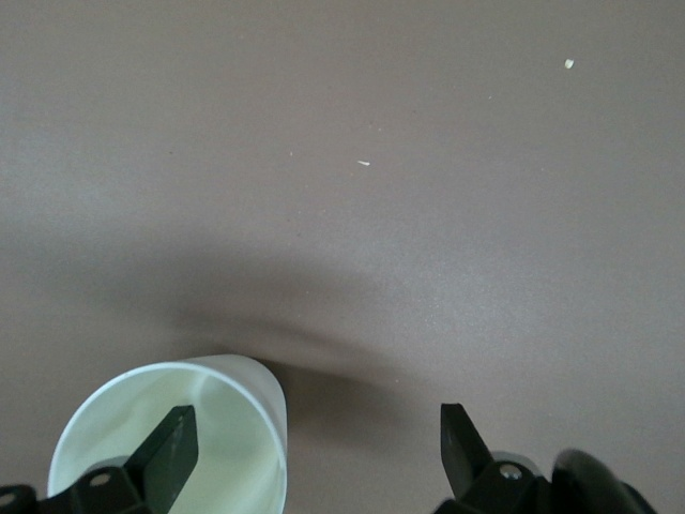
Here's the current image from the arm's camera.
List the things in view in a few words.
White cup, black gripper fingers, small white specks, grey-brown surface

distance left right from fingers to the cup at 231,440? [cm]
4.7 centimetres left

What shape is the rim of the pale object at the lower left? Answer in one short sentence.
The rim is round.

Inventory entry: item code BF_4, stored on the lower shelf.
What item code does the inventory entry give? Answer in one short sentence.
The item code is BF_4.

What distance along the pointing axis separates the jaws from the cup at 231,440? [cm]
roughly 4.3 centimetres

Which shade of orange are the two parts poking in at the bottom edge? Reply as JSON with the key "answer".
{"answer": "They are not orange; they are black."}

